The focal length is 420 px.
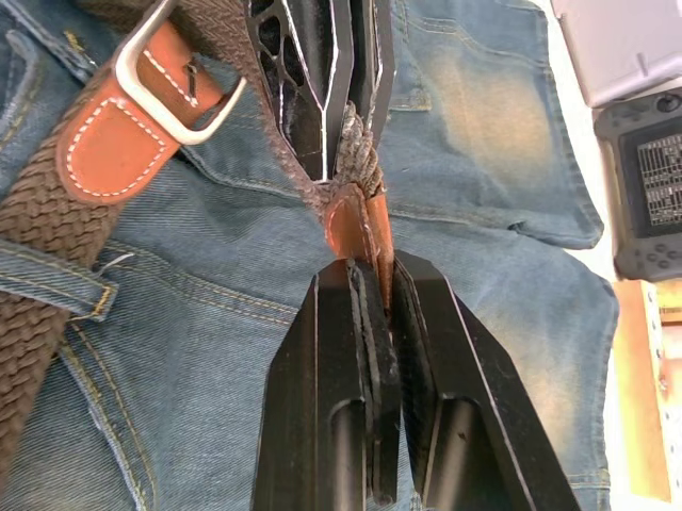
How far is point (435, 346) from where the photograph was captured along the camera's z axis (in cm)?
6.4

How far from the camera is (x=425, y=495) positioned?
0.221ft

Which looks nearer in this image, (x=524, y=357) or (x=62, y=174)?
(x=62, y=174)

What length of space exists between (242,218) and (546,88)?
409 millimetres

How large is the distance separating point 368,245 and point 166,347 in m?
0.12

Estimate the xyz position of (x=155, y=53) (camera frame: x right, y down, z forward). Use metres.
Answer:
(-0.060, -0.064, 0.134)

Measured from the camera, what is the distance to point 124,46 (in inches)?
4.93

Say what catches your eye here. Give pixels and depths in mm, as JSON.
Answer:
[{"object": "silver buckle", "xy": [176, 92], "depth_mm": 145}]

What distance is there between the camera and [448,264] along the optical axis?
268mm

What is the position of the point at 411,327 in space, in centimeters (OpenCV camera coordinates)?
(1.2, 1.2, 7.0)

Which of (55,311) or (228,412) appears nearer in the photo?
(55,311)

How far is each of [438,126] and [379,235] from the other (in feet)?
0.84

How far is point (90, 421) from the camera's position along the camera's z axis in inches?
5.88

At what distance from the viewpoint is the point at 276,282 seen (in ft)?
0.68

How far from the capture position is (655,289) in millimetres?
469

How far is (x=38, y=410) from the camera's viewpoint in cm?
14.0

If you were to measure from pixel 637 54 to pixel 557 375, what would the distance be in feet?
1.30

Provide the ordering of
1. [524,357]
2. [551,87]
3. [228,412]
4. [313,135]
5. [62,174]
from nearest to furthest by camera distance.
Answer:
[313,135] → [62,174] → [228,412] → [524,357] → [551,87]
